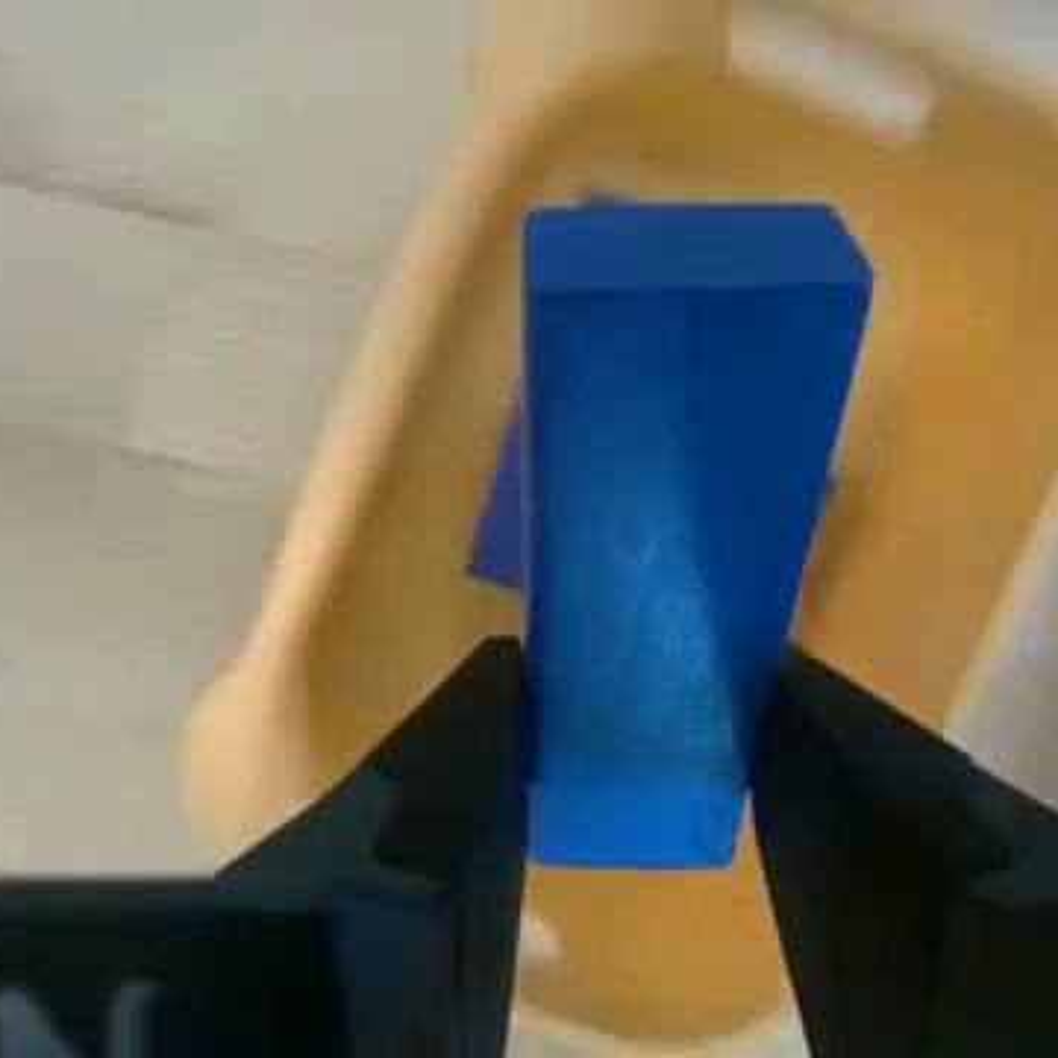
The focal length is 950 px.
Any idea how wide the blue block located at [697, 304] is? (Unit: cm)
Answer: 2.3 cm.
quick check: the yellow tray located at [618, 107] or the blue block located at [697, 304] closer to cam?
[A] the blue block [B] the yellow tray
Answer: [A] the blue block
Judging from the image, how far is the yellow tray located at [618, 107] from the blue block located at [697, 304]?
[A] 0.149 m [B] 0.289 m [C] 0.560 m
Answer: [A] 0.149 m
